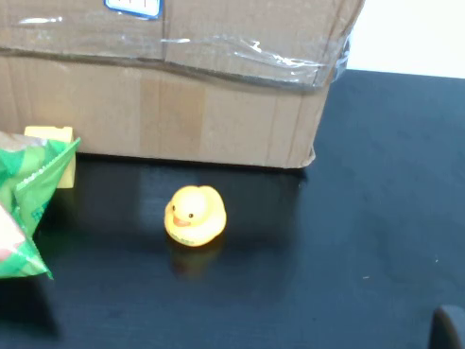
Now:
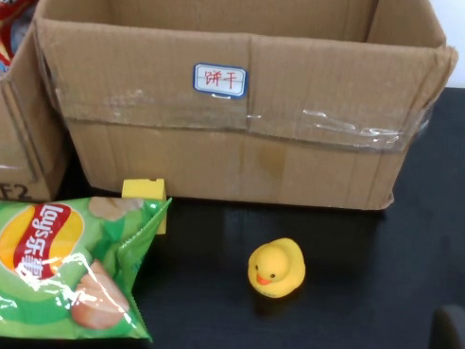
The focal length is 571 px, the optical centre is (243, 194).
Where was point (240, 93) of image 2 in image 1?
[155, 12]
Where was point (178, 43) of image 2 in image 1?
out of view
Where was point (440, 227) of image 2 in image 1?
[362, 184]
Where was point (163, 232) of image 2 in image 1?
[69, 185]
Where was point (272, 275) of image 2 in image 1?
[191, 215]
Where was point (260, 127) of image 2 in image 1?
[177, 55]
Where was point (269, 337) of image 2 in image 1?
[188, 283]
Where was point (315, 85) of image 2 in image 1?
[234, 4]
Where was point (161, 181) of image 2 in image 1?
[69, 128]
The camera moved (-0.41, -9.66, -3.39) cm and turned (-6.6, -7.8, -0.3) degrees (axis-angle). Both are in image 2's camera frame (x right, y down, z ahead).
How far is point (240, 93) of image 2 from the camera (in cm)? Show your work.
Same point in image 1: (155, 12)
Lens distortion: small
Corrected for the turn = (155, 12) rotated by (6.6, 7.8, 0.3) degrees = (233, -61)
Parallax in y = -61 - 93 = -154 px
Pixels from centre = -61 - 194 = -255 px
Depth = (focal length * move down - pixels from centre * move ahead) / parallax = (571 * (-9.66) - (-255) * (-3.39)) / (-154) = (-5515.86 - 864.45) / (-154) = -6380.31 / (-154) = 41.4 cm
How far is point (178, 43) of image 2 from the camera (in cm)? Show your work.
Same point in image 1: out of view, so can't triangulate
Depth by eye ~ 39.3 cm
